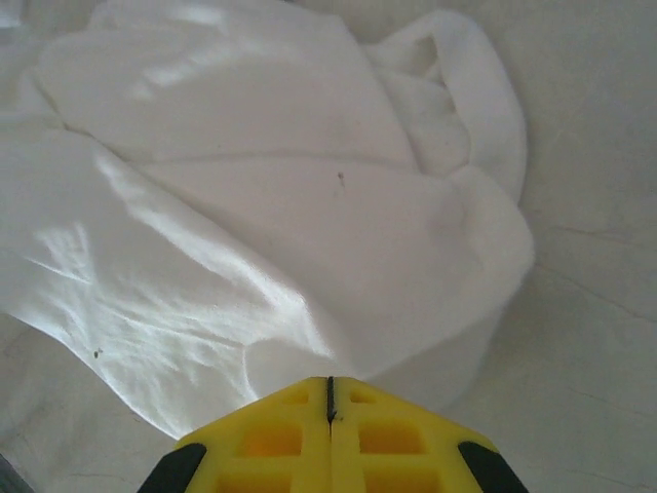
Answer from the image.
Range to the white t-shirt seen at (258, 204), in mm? 180 millimetres or so.
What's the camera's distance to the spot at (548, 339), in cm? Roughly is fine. I'd say 15 centimetres.
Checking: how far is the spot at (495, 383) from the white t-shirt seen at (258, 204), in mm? Roughly 124 millimetres in a straight line.
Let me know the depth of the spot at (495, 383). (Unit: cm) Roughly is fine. 16 centimetres or so.
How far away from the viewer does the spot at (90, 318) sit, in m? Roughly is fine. Looks like 0.23 metres.
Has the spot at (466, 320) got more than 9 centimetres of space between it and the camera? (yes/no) yes
